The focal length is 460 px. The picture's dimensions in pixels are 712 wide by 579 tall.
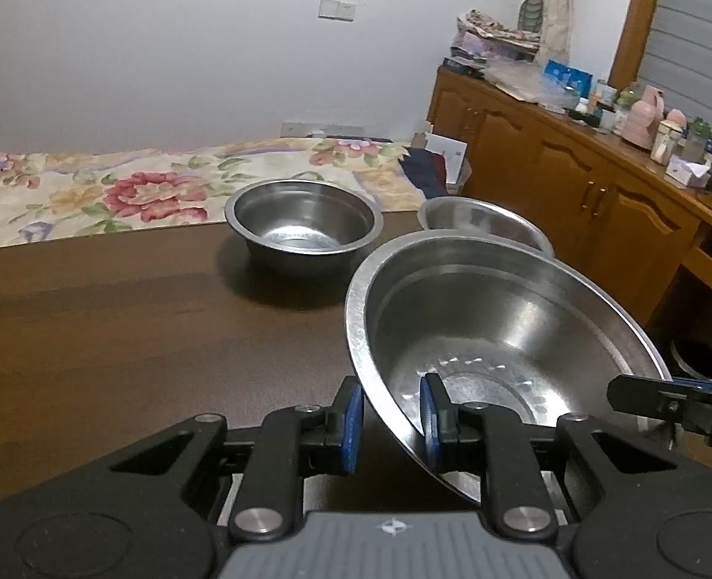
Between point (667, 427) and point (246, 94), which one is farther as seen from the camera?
point (246, 94)

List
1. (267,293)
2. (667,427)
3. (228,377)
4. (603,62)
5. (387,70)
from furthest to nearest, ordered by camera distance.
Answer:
(387,70)
(603,62)
(267,293)
(228,377)
(667,427)

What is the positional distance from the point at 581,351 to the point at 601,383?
23 millimetres

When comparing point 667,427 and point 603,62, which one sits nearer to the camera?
point 667,427

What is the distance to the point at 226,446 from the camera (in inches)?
3.73

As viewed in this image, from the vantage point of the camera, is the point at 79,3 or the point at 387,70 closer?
the point at 79,3

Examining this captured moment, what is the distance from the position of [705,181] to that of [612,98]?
2.026ft

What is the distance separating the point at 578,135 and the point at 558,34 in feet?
2.47

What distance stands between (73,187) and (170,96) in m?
0.99

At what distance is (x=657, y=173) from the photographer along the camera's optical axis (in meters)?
1.15

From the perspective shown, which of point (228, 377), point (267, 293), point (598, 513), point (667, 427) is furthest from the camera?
point (267, 293)

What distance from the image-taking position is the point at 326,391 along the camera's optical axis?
28.2 cm

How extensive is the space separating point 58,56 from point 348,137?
4.833 ft

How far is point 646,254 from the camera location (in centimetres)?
116.8

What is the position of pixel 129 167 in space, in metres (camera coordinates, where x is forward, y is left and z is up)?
(1.115, 0.630, 0.331)

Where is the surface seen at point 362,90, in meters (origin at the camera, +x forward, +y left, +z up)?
(2.067, -0.018, 0.967)

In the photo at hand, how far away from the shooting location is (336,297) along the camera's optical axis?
362 millimetres

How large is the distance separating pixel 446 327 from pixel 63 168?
4.039 ft

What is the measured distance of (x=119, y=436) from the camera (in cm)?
22.4

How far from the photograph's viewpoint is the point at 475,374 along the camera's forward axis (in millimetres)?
233

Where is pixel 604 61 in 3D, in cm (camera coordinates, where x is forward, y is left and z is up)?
(160.7, -107.9, 101.5)

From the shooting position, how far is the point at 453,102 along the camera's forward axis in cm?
203.8

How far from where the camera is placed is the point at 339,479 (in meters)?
0.23
